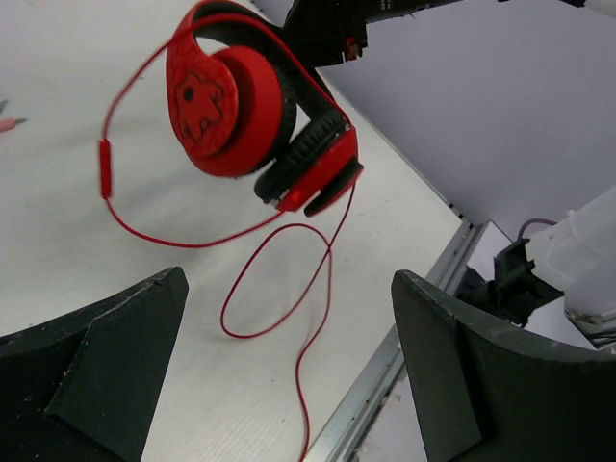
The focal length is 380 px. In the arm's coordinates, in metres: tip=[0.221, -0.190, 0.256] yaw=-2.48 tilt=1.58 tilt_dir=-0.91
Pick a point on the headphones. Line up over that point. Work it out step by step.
Headphones: at (232, 100)
Spot straight below the gripper: (154, 415)
Offset right in the picture ≈ -0.033 m (measured parallel to the ground, though from here the point appears right of the landing spot)
Offset up in the picture ≈ 0.120 m
Picture right, in the arm's axes = (cos(yaw), sin(yaw)) = (cos(-2.48), sin(-2.48)) = (-0.789, -0.614)
Picture up, in the arm's axes = (-sin(yaw), cos(yaw)) = (0.614, -0.789)
Move = offset right * picture right + offset up * picture up = -0.033 * (-0.789, -0.614) + 0.120 * (0.614, -0.789) = (0.100, -0.074) m
Target = tip + move = (0.221, -0.190) + (0.100, -0.074) = (0.321, -0.264) m
Length of the move = sqrt(0.100^2 + (-0.074)^2) = 0.124 m
Already lined up (within 0.02 m)? 0.124 >= 0.02, so no
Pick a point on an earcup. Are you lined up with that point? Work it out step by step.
Earcup: at (320, 134)
Spot straight below the gripper: (154, 415)
Offset right in the picture ≈ 0.029 m
Offset up in the picture ≈ 0.133 m
Picture right, in the arm's axes = (cos(yaw), sin(yaw)) = (cos(-2.48), sin(-2.48)) = (-0.789, -0.614)
Picture up, in the arm's axes = (-sin(yaw), cos(yaw)) = (0.614, -0.789)
Move = offset right * picture right + offset up * picture up = 0.029 * (-0.789, -0.614) + 0.133 * (0.614, -0.789) = (0.059, -0.123) m
Target = tip + move = (0.221, -0.190) + (0.059, -0.123) = (0.280, -0.313) m
Length of the move = sqrt(0.059^2 + (-0.123)^2) = 0.136 m
Lined up (within 0.02 m)? 0.136 >= 0.02, so no
